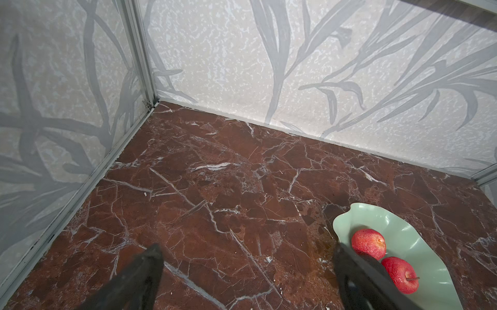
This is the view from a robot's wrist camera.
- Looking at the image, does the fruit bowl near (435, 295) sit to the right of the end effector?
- yes
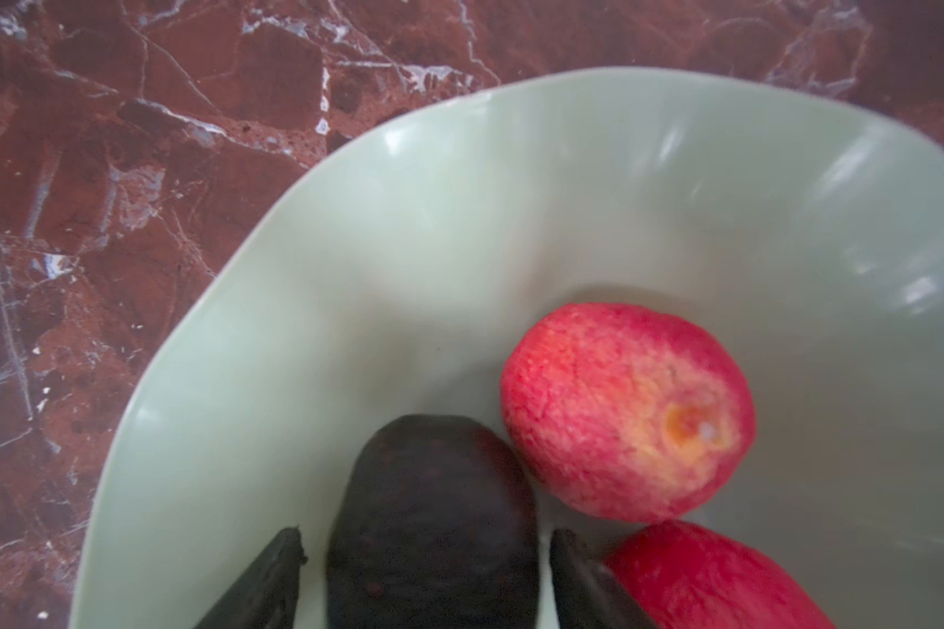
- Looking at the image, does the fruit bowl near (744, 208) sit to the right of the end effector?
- yes
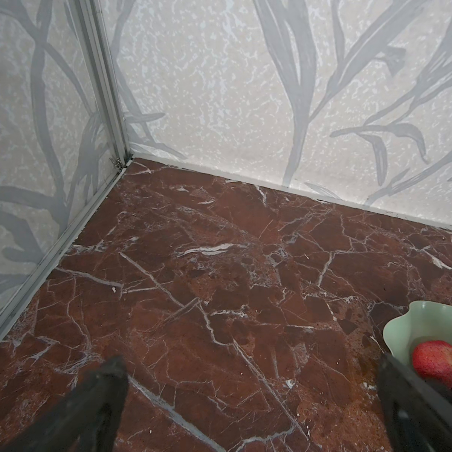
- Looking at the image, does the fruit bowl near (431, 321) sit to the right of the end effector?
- yes
